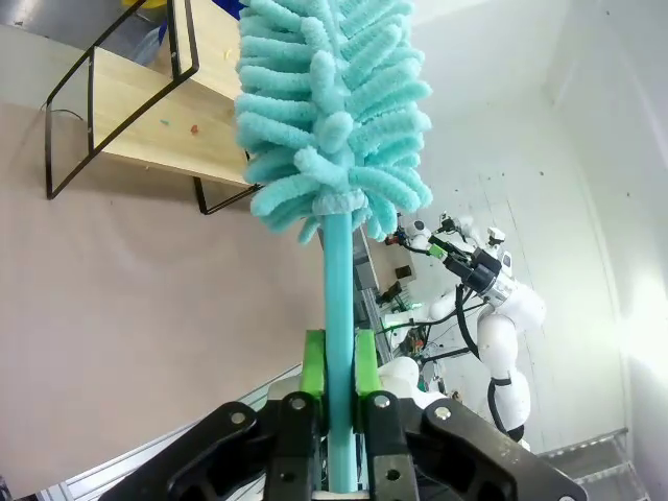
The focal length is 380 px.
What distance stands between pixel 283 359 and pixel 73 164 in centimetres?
69.9

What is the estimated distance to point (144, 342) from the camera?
0.606m

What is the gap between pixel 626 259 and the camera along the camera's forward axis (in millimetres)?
2456

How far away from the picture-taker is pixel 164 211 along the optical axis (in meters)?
0.742

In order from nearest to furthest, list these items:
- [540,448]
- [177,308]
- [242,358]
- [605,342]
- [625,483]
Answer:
[177,308] < [242,358] < [625,483] < [605,342] < [540,448]

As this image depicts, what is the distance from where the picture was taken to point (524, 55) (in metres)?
2.397

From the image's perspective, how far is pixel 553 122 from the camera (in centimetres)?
311.2

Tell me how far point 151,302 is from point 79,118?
384mm

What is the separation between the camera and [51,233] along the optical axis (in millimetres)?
484

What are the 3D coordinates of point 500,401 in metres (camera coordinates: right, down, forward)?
(0.434, 0.380, 0.878)

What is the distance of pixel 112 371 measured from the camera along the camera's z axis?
525 millimetres

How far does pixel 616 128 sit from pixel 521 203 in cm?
143.4

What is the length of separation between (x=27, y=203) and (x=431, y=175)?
360.7cm

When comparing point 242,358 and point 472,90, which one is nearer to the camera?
point 242,358

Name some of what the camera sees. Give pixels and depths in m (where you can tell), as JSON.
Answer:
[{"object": "shelves", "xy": [157, 130], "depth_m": 0.557}, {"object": "teal fluffy duster", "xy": [329, 115]}]

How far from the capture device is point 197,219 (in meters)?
0.836

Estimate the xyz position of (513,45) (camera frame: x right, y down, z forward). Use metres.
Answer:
(1.303, -1.539, 2.255)

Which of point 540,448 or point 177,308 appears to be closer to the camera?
point 177,308
